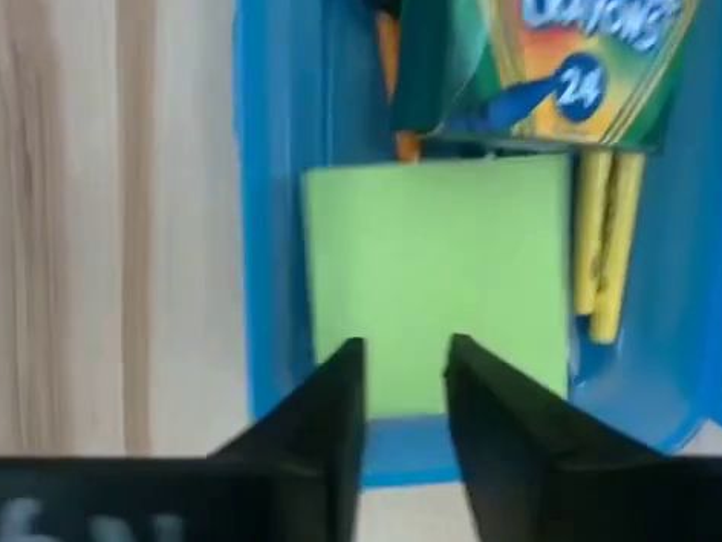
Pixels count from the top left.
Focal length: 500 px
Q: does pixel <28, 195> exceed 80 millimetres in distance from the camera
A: Yes
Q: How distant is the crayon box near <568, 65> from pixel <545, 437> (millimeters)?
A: 88 millimetres
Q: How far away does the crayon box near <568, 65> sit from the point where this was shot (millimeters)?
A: 114 millimetres
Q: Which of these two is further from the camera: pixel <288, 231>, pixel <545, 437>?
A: Pixel <288, 231>
